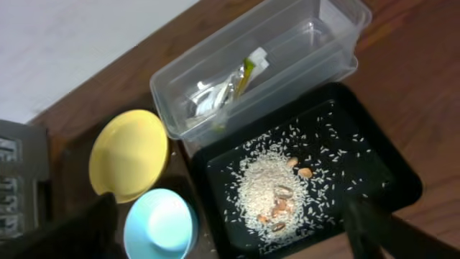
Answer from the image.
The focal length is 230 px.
Between the yellow plate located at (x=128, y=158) and the black tray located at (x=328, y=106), my fingertips are closest to the black tray.
